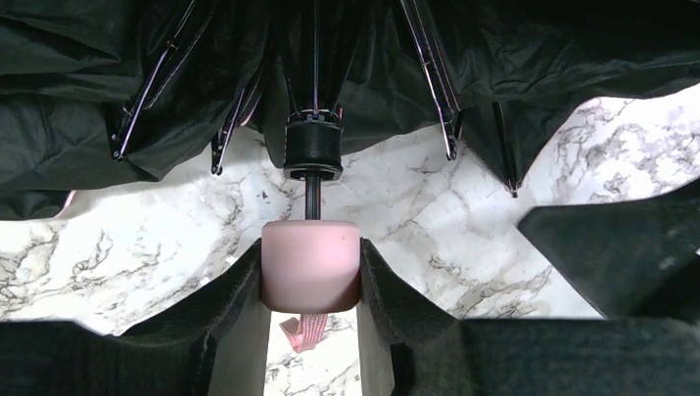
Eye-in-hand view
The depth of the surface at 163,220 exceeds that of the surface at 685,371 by twenty-two centimetres.
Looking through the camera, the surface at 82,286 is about twenty-four centimetres away.
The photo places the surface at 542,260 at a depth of thirty-six centimetres.
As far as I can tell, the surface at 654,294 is twenty centimetres from the camera.
